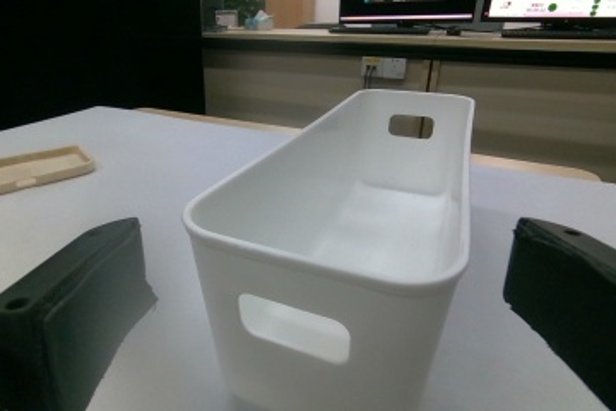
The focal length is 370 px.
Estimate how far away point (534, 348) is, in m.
0.204
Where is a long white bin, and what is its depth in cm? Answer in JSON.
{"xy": [329, 232], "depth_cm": 29.6}
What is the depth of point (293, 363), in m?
0.139
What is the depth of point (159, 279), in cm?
25.2
